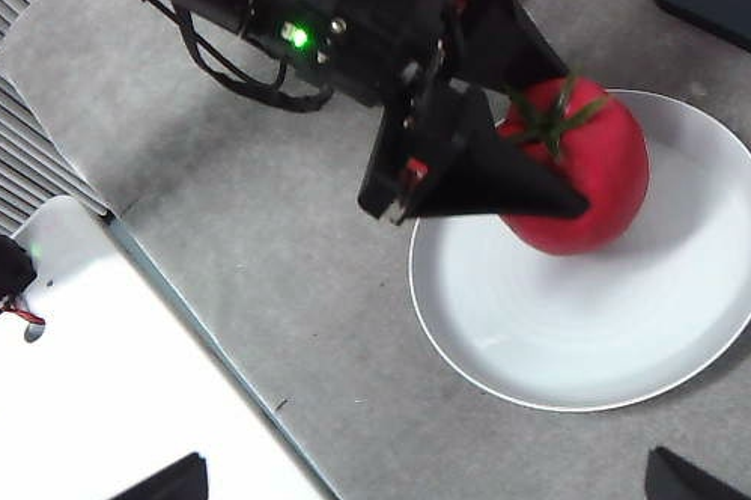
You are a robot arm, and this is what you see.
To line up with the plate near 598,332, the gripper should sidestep right.
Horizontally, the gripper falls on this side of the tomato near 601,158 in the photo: left
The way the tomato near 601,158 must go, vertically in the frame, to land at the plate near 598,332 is down.
